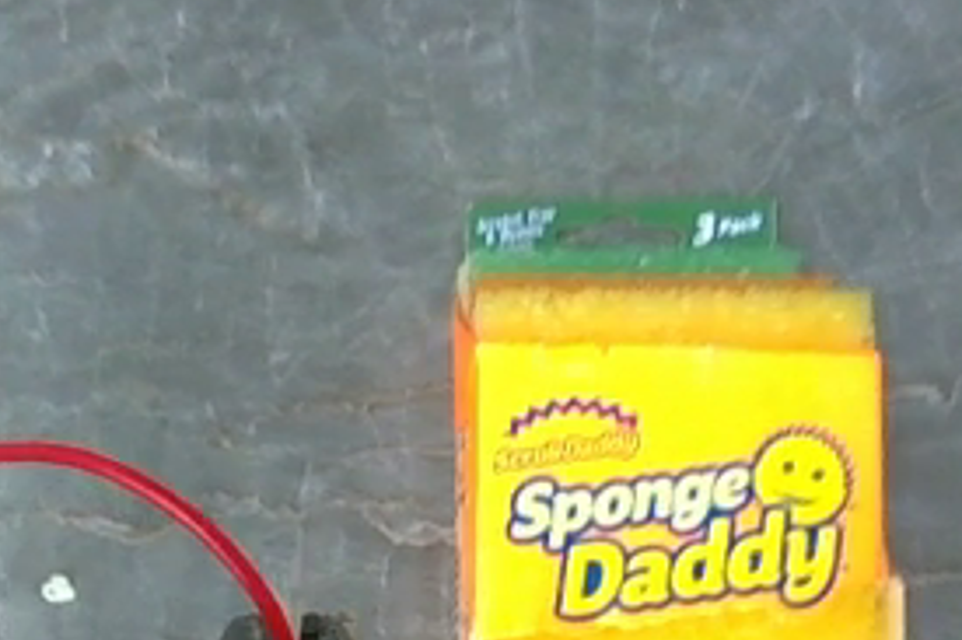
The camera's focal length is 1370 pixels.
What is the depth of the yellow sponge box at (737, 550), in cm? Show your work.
Physical size ≈ 7.2 cm
Edge pixels: (463, 550), (886, 550)
Size in the image = 886 - 463 = 423 px
Depth = focal length · physical size / size in the image = 1370 · 7.2 / 423 = 23.3 cm
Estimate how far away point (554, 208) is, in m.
0.307
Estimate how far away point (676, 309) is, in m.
0.238
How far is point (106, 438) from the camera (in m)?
0.308
